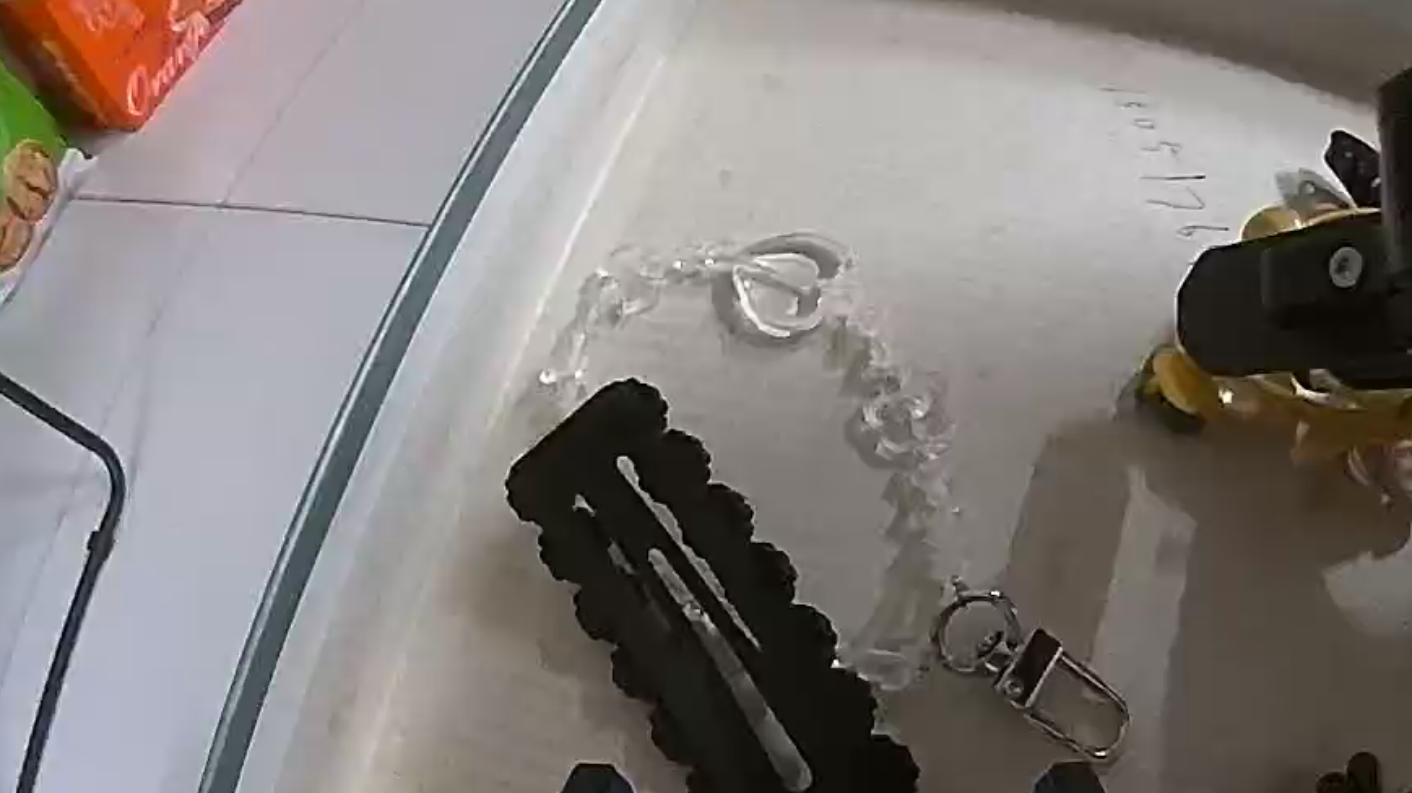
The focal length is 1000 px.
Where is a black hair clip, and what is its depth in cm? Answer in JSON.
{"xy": [744, 684], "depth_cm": 13.2}
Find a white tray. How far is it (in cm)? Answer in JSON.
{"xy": [1016, 83], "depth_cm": 18.1}
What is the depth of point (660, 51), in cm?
18.3
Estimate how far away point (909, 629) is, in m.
0.14
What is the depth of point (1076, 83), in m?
0.18
